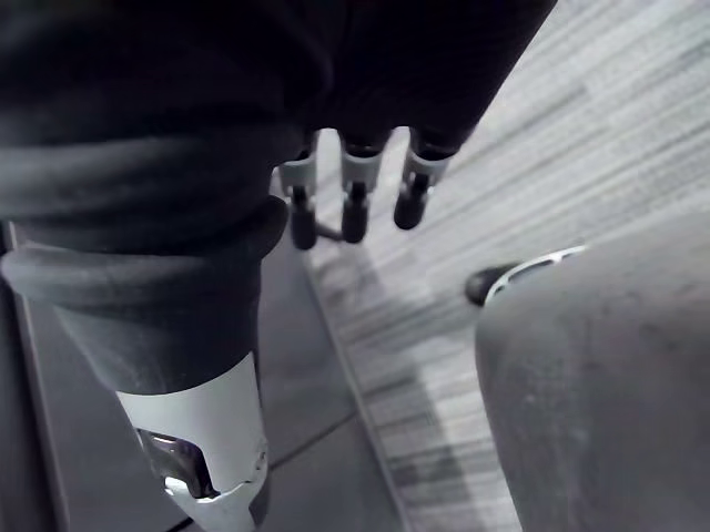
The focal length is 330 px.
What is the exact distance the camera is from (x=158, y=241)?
0.063m

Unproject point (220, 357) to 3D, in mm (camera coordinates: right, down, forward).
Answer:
(-31, 20, 83)

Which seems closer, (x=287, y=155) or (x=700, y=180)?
(x=287, y=155)

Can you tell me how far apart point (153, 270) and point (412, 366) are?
61.7 cm

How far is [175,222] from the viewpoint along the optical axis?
0.062m

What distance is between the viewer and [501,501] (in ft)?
1.835

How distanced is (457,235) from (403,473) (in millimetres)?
467

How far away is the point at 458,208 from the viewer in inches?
23.21

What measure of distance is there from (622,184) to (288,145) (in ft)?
1.949

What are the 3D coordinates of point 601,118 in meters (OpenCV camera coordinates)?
(0.382, -0.235, 0.489)

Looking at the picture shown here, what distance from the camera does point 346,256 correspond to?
69.9 centimetres

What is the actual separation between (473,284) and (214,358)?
55.8cm

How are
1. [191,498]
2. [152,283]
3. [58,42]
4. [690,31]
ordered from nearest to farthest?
1. [58,42]
2. [152,283]
3. [191,498]
4. [690,31]

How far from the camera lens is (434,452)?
2.012 feet

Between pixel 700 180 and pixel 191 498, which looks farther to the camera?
pixel 700 180

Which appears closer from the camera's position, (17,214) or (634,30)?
(17,214)

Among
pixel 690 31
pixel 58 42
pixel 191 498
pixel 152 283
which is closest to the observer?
pixel 58 42

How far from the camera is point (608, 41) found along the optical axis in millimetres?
483

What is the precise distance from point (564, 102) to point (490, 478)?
623mm

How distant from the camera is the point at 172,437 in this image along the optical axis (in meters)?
0.087

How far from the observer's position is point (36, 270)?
6.0 cm

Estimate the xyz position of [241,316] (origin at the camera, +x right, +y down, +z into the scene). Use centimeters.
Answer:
(-2.6, 1.0, 8.3)

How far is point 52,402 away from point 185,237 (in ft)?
0.762
